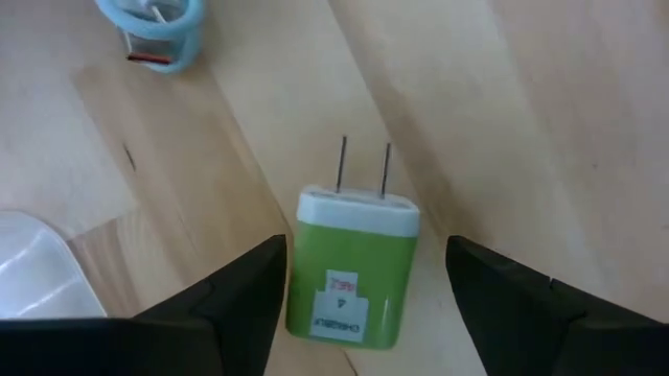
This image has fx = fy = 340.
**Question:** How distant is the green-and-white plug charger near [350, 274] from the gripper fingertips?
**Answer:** Approximately 2.0 cm

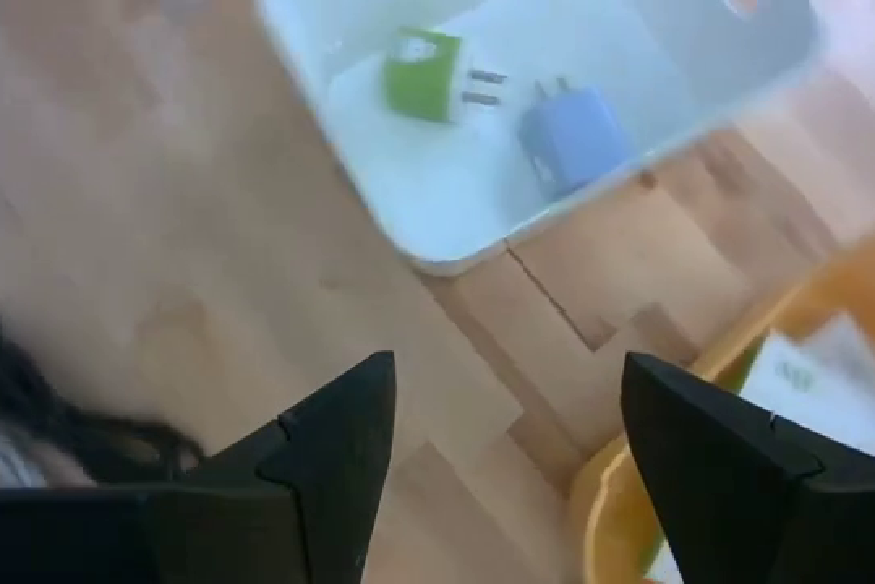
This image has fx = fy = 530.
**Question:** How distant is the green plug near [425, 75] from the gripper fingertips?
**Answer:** Approximately 18.2 cm

